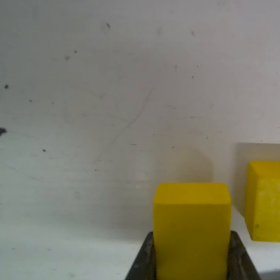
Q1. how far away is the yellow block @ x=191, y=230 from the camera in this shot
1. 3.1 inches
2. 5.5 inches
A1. 1

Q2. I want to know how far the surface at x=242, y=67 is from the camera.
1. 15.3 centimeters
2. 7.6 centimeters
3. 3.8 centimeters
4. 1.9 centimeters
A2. 2

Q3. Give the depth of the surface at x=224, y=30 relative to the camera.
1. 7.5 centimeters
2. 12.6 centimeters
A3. 1

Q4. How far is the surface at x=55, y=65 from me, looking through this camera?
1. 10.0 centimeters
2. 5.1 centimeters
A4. 1

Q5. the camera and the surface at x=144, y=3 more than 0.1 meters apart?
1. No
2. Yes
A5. 1

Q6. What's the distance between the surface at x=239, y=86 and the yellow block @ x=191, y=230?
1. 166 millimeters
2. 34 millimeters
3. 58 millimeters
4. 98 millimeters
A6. 3

